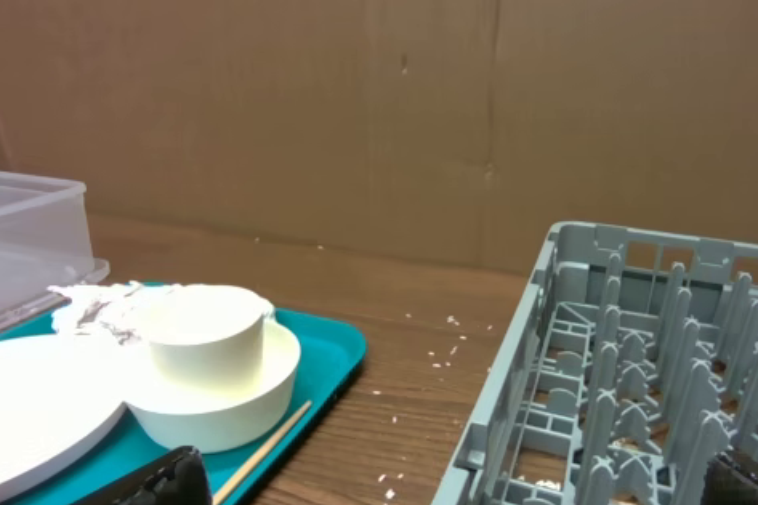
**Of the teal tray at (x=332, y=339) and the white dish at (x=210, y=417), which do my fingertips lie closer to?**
The white dish

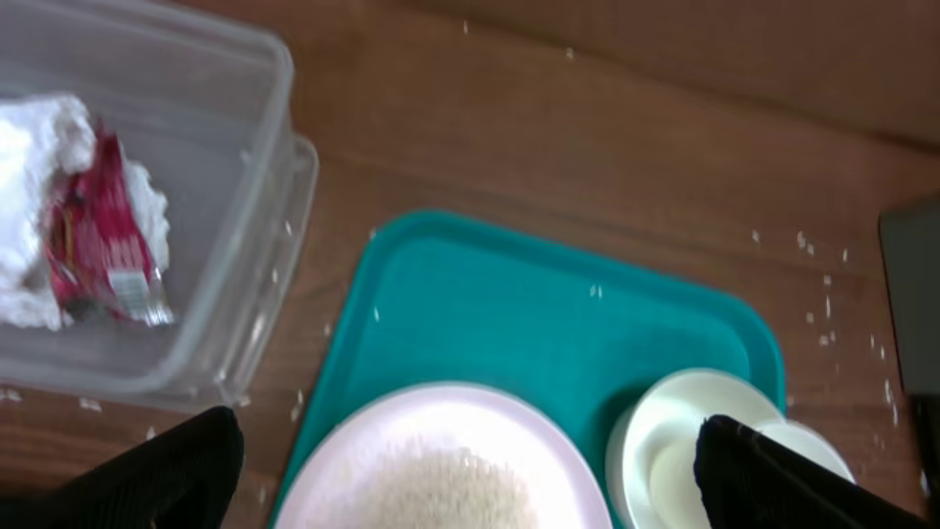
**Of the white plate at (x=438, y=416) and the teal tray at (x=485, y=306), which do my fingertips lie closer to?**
The white plate

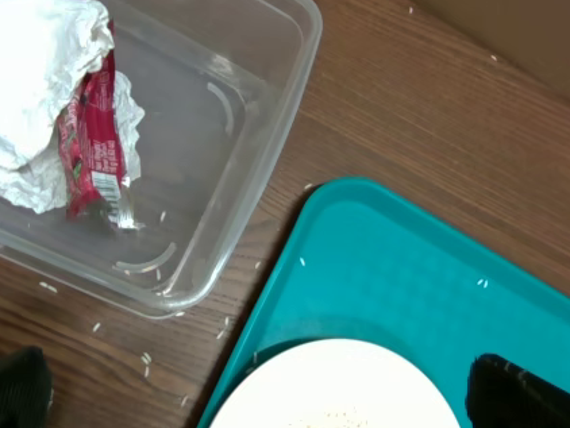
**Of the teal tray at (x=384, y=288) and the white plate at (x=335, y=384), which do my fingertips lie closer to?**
The white plate

